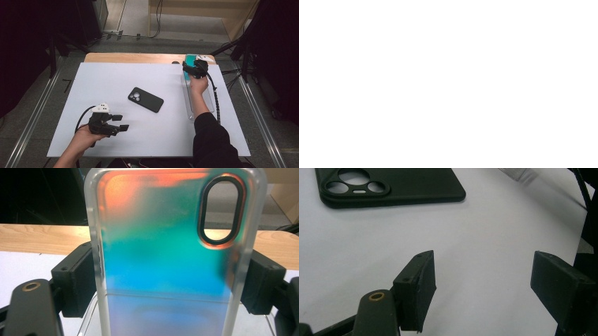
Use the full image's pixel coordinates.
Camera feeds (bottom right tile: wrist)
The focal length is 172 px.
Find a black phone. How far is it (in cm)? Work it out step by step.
Location: (390, 186)
Edge pixels: (318, 187), (462, 187)
Span in pixels = 462 − 318 = 144 px
True span ≈ 16.2 cm
Depth = focal length × true span / span in pixels = 172 × 16.2 / 144 = 19.4 cm
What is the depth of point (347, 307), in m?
0.132
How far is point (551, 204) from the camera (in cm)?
33.1
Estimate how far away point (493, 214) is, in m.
0.253
